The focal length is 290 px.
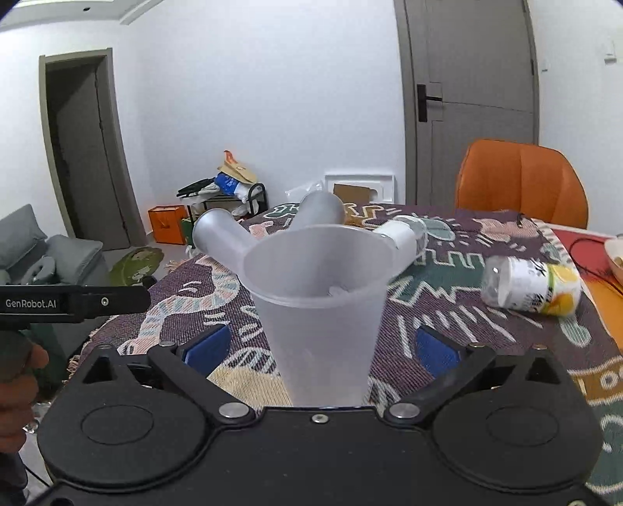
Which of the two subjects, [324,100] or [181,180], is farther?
[181,180]

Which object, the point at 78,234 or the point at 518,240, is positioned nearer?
the point at 518,240

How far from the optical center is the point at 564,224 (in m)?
0.651

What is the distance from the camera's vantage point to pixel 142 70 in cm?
179.1

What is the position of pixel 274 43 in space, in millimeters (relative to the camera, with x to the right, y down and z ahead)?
(-301, -1426, 1520)

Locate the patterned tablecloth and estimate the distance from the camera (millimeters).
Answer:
[460, 311], 313 millimeters

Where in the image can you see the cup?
[317,295]

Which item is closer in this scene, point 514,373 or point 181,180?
point 514,373

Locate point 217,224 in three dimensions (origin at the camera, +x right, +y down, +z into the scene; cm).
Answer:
(-16.5, -5.6, 44.7)

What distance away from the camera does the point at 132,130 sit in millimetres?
2095

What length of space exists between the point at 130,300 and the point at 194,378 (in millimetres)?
126

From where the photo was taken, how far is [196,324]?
336 mm

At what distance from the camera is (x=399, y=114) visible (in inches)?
61.46

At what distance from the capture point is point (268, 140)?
6.188 ft

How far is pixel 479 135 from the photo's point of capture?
1.447 meters

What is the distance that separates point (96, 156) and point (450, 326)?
3140 millimetres

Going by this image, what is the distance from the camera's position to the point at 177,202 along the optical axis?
7.716 ft

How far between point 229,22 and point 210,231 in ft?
6.567

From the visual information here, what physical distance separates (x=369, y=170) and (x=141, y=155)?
81.00 inches
